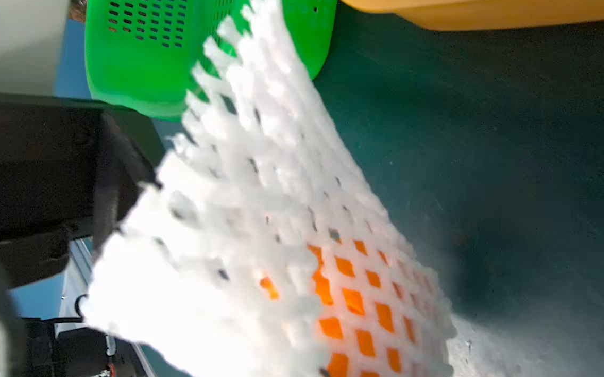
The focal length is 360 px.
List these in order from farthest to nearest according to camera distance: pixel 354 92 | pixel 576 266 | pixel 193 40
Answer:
pixel 193 40 → pixel 354 92 → pixel 576 266

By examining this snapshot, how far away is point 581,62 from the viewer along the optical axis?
0.155 metres

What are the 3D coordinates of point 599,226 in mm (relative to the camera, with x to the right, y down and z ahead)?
(122, 15, 148)

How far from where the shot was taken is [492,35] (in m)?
0.181

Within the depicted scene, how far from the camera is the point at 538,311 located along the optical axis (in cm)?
16.0

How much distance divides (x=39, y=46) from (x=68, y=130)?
2.8 cm

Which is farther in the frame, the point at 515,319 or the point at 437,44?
the point at 437,44

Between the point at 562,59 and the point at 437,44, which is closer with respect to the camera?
the point at 562,59

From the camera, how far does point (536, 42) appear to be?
0.167m

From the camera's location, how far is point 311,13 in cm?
22.8

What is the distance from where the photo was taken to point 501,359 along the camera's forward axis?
168mm

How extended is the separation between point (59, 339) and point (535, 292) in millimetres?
537

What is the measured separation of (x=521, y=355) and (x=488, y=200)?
67mm

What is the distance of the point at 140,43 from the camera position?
0.383 m

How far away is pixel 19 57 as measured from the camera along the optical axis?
12.0cm

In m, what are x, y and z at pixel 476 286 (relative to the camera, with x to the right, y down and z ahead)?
(0.087, 0.046, 0.178)

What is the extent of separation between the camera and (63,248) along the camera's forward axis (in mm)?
145

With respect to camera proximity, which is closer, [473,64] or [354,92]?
[473,64]

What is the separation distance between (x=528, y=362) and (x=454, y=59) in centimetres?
14.3

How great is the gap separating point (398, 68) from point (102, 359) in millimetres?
509

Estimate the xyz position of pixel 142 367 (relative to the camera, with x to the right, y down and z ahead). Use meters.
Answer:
(-0.202, 0.211, 0.444)

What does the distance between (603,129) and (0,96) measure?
0.226 meters

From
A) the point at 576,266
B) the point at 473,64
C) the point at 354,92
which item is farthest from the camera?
the point at 354,92
